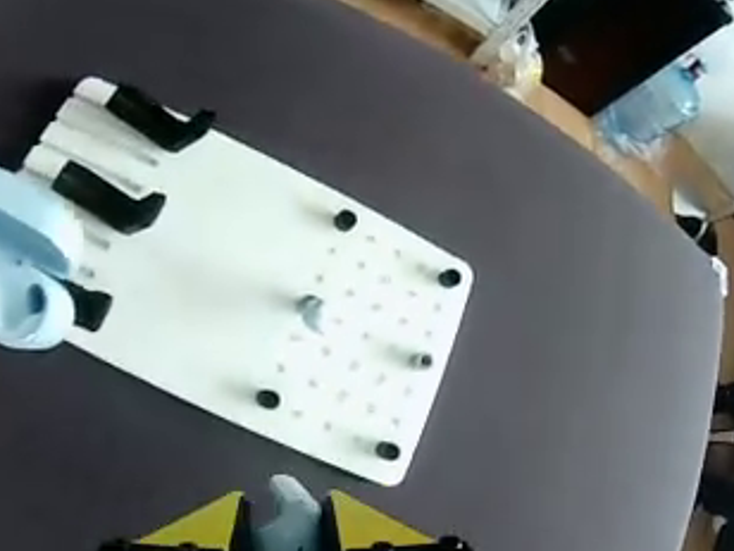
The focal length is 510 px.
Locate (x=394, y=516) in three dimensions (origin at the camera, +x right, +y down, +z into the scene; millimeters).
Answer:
(21, 151, 293)

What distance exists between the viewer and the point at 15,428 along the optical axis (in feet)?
0.726

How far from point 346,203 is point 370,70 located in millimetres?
124

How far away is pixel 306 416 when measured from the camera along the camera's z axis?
0.281m

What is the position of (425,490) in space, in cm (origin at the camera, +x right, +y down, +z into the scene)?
(4.1, 13.8, 30.5)

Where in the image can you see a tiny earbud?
(287, 528)

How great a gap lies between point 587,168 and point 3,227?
462mm

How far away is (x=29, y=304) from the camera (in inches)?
4.47

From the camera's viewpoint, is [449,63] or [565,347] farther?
[449,63]

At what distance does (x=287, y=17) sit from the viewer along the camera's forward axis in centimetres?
35.6

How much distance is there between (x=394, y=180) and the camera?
35.1 cm

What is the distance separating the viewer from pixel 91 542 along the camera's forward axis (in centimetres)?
22.2

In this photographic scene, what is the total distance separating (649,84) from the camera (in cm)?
138.5

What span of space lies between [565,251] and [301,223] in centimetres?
22.7

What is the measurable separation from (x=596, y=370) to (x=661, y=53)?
1373mm

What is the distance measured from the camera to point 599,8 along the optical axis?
4.145 ft

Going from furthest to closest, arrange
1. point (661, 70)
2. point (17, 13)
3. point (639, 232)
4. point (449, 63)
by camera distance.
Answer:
point (661, 70)
point (639, 232)
point (449, 63)
point (17, 13)

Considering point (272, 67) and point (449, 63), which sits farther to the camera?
point (449, 63)
